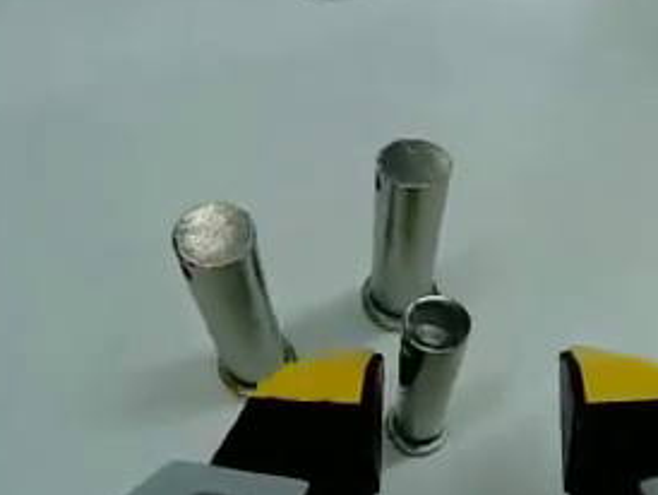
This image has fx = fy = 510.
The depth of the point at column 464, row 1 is 344 millimeters.
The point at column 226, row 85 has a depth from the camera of 266 millimeters.
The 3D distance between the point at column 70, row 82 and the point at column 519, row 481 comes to 302 millimeters.
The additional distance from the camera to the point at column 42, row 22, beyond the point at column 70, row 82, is 59 millimeters.
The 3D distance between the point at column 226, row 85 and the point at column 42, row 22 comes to 207 millimeters.
